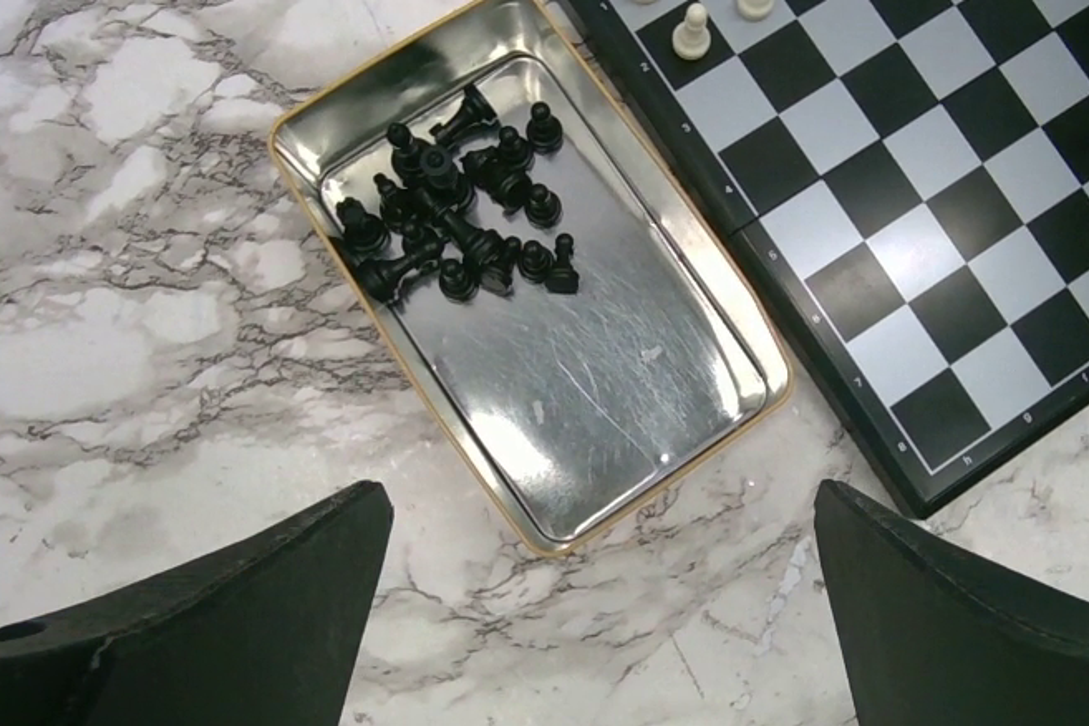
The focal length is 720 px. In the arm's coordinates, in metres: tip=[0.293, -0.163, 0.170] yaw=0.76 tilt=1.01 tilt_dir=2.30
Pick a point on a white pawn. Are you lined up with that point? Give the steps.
White pawn: pixel (688, 33)
Spot straight below the gripper: (600, 500)
Error right in the picture ≈ 0.037 m
Error up in the picture ≈ 0.194 m
Picture right, in the arm's axes = (cos(yaw), sin(yaw)) = (cos(0.76), sin(0.76)) = (0.725, 0.689)
Picture up, in the arm's axes = (-sin(yaw), cos(yaw)) = (-0.689, 0.725)
Move = error right * picture right + error up * picture up = 0.037 * (0.725, 0.689) + 0.194 * (-0.689, 0.725) = (-0.107, 0.166) m
New position = tip + move = (0.293, -0.163) + (-0.107, 0.166) = (0.186, 0.003) m
Distance to move = sqrt((-0.107)^2 + 0.166^2) = 0.197 m
Lined up (within 0.02 m)? 0.197 >= 0.02, so no
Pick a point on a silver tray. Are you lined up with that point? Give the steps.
Silver tray: pixel (585, 388)
Spot straight below the gripper: (600, 500)
Error right in the picture ≈ -0.005 m
Error up in the picture ≈ 0.047 m
Picture right, in the arm's axes = (cos(yaw), sin(yaw)) = (cos(0.76), sin(0.76)) = (0.725, 0.689)
Picture up, in the arm's axes = (-sin(yaw), cos(yaw)) = (-0.689, 0.725)
Move = error right * picture right + error up * picture up = -0.005 * (0.725, 0.689) + 0.047 * (-0.689, 0.725) = (-0.036, 0.031) m
New position = tip + move = (0.293, -0.163) + (-0.036, 0.031) = (0.257, -0.132) m
Distance to move = sqrt((-0.036)^2 + 0.031^2) = 0.048 m
Lined up (within 0.02 m)? 0.048 >= 0.02, so no
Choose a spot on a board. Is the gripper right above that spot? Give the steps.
Board: pixel (1001, 181)
Spot straight below the gripper: (600, 500)
Error right in the picture ≈ 0.172 m
Error up in the picture ≈ 0.135 m
Picture right, in the arm's axes = (cos(yaw), sin(yaw)) = (cos(0.76), sin(0.76)) = (0.725, 0.689)
Picture up, in the arm's axes = (-sin(yaw), cos(yaw)) = (-0.689, 0.725)
Move = error right * picture right + error up * picture up = 0.172 * (0.725, 0.689) + 0.135 * (-0.689, 0.725) = (0.032, 0.216) m
New position = tip + move = (0.293, -0.163) + (0.032, 0.216) = (0.325, 0.053) m
Distance to move = sqrt(0.032^2 + 0.216^2) = 0.218 m
Lined up (within 0.02 m)? 0.218 >= 0.02, so no
